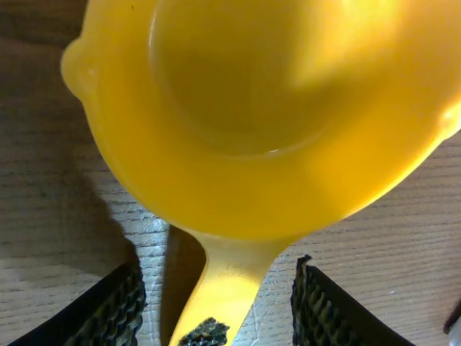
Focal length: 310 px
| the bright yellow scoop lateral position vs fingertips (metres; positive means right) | +0.014 |
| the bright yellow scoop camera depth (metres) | 0.077 |
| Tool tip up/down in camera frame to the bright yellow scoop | up |
